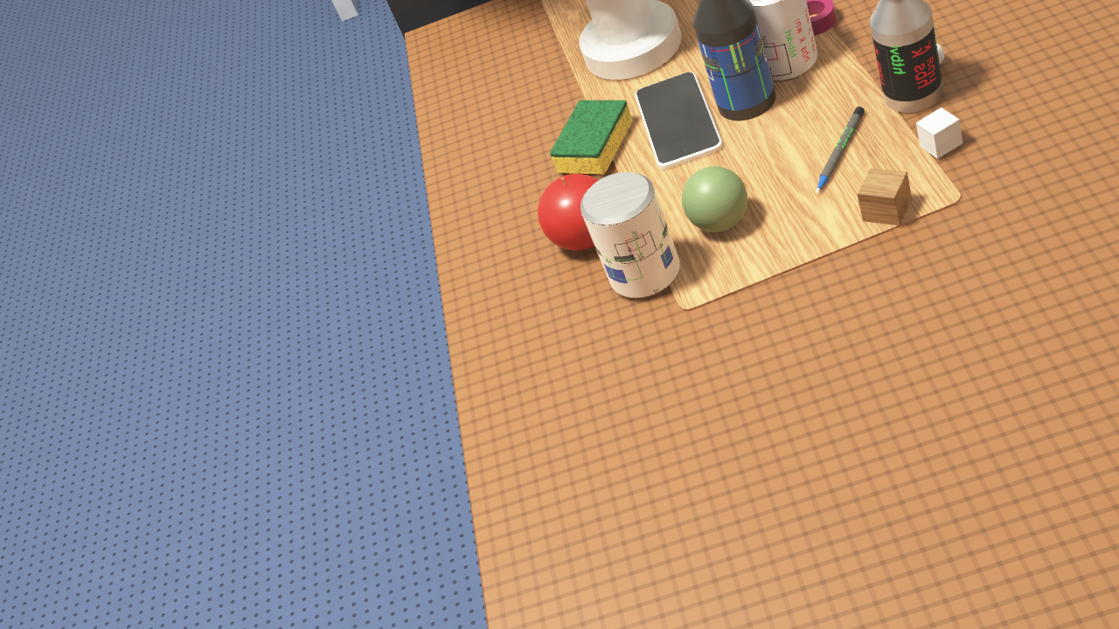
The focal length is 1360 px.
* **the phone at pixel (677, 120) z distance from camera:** 5 ft.
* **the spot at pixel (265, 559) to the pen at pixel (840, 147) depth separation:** 3 ft.
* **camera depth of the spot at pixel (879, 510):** 4 ft.
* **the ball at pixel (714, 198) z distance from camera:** 4 ft.
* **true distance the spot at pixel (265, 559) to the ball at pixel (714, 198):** 5 ft.
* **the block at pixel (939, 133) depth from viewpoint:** 4 ft.
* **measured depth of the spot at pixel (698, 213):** 4 ft.
